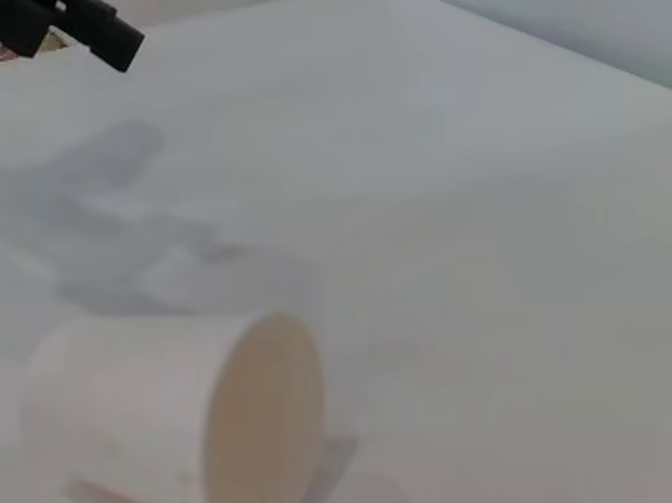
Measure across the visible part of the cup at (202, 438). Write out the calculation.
Actual size ≈ 9.5 cm
Edge pixels: (34, 444), (324, 435)
Size in pixels = sqrt((324 - 34)^2 + (444 - 435)^2) = 290 px
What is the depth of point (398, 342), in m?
0.44
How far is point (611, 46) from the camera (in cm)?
68.0
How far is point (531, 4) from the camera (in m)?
0.74
